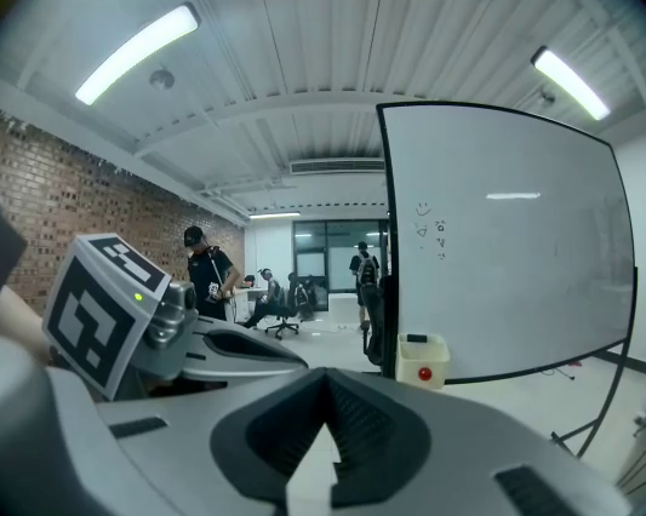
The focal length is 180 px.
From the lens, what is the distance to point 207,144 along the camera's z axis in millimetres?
1934

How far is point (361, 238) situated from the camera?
12.718ft

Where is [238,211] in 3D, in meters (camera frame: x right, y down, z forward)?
(-1.859, -1.037, 3.794)

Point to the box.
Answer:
(423, 359)

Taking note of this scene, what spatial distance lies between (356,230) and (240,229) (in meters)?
2.872

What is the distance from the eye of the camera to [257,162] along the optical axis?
2.574 meters

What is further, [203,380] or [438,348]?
[438,348]

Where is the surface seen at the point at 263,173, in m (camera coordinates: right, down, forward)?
(-0.961, -1.368, 2.777)

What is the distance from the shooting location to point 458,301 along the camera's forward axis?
40.7 centimetres

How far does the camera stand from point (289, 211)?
13.313 ft

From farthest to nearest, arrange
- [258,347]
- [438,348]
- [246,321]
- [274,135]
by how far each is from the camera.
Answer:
[246,321] → [274,135] → [438,348] → [258,347]

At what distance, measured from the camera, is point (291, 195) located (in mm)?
3598

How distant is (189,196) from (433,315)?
3597mm

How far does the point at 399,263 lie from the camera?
0.464 m

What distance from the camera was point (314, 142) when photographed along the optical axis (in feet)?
7.425

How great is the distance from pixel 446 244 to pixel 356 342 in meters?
2.608

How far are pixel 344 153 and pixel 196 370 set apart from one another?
9.723 feet

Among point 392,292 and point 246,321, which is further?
point 246,321
